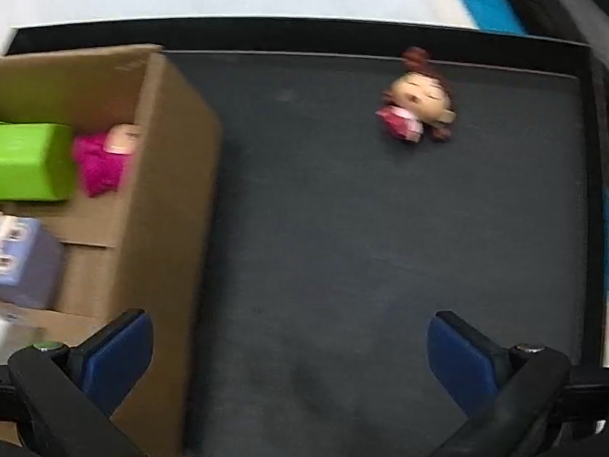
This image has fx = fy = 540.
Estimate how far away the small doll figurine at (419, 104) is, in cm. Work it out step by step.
True span: about 4.6 cm
Edge pixels: (407, 141), (433, 68)
Apparent span = sqrt((433 - 407)^2 + (141 - 68)^2) = 77 px
Distance = focal length * true span / apparent span = 540 * 4.6 / 77 = 32.3 cm
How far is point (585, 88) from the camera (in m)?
0.303
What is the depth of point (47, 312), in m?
0.309
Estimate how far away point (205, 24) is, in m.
0.352
